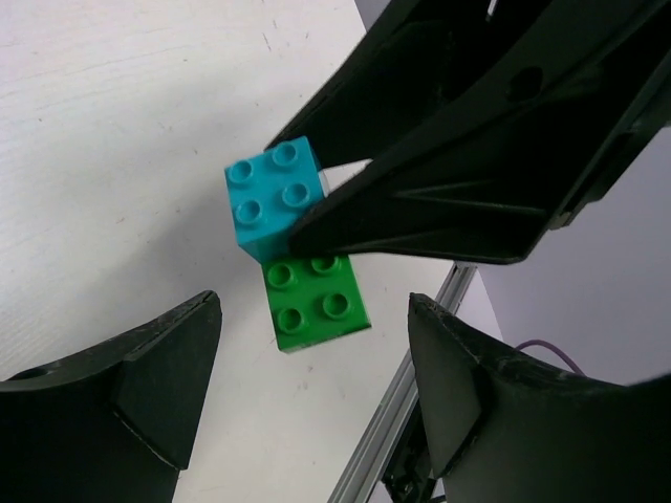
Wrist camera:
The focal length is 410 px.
Q1. If someone viewed this photo upside down, would the green brick near (x=316, y=303) look lower than the cyan brick near (x=274, y=186) to them?
A. yes
B. no
A1. B

Q2. With y measured downward from the top of the image, whose center has the lower y number, the cyan brick near (x=274, y=186) or the green brick near (x=316, y=303)?
A. the green brick
B. the cyan brick
A2. B

